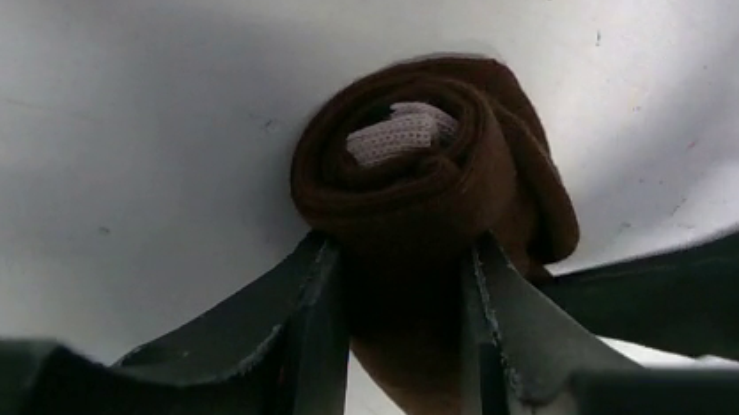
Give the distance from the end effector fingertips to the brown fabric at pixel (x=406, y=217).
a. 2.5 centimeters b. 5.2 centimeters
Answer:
a
